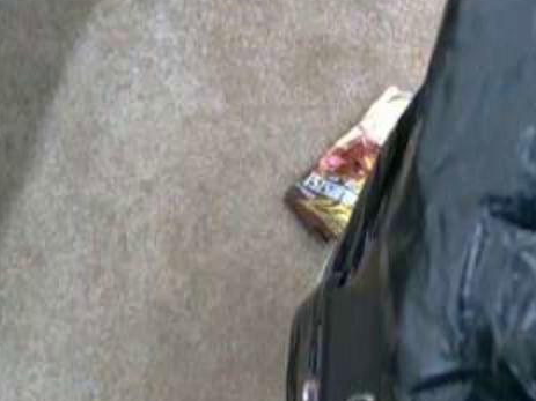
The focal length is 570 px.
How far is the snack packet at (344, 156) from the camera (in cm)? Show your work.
Actual size ≈ 14.0 cm
Opposite edges: (309, 227), (371, 104)
Size in pixels = sqrt((371 - 309)^2 + (227 - 104)^2) = 138 px
Depth = focal length * actual size / size in pixels = 570 * 14.0 / 138 = 57.8 cm
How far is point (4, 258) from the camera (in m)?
0.476
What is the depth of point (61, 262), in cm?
48.9
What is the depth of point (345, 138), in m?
0.611
